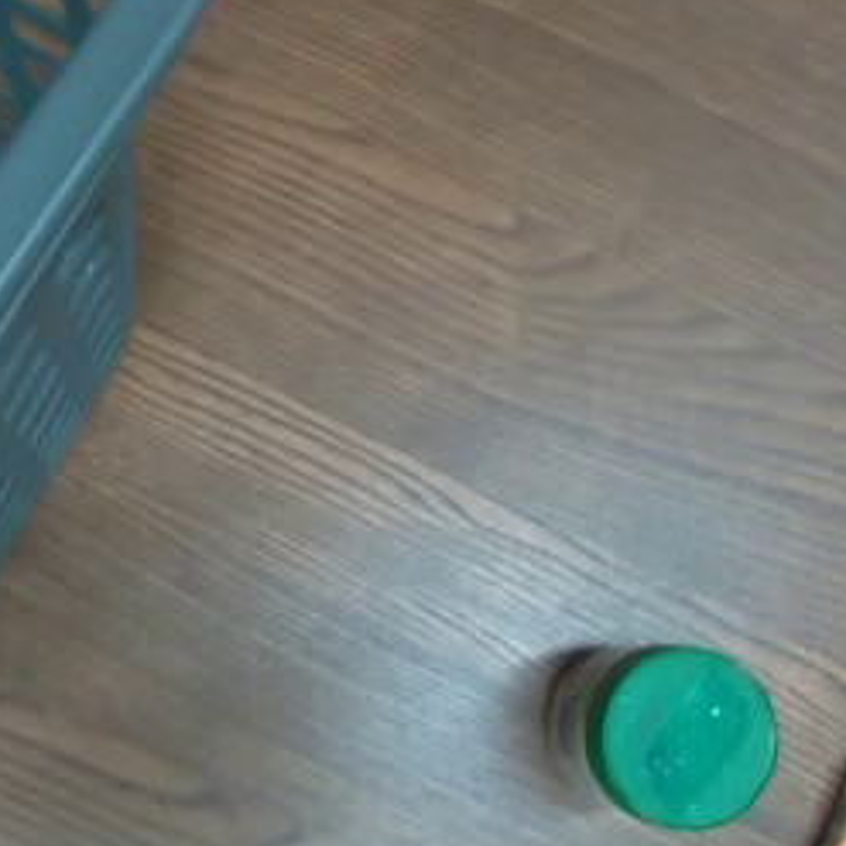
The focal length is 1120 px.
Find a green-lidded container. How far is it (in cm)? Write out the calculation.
Position in the image: (659, 710)
Edges: (662, 649), (662, 827)
Size in pixels = 827 − 649 = 178 px
Physical size ≈ 6.3 cm
Depth = focal length × physical size ÷ size in pixels = 1120 × 6.3 ÷ 178 = 39.6 cm
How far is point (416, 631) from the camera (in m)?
0.476
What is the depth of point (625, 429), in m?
0.493
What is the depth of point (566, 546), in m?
0.485
